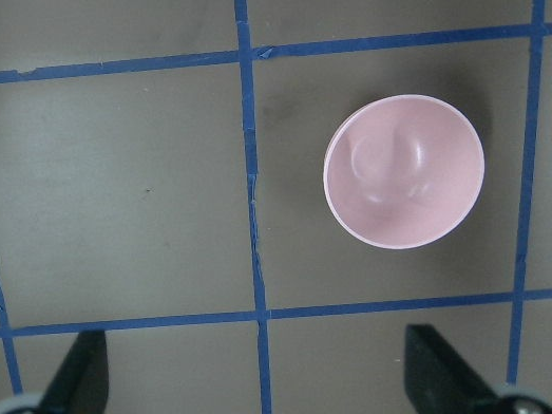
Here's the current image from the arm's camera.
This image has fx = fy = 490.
**Question:** gap between jaw tips and the bowl at (404, 171)?
A) 30cm
B) 133cm
C) 81cm
D) 49cm
**Answer:** A) 30cm

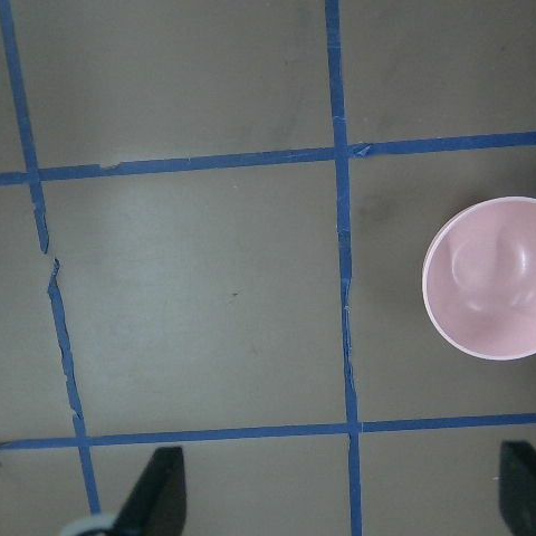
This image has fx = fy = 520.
**Question:** gap between jaw tips and the bowl at (507, 278)?
A) 30cm
B) 64cm
**Answer:** A) 30cm

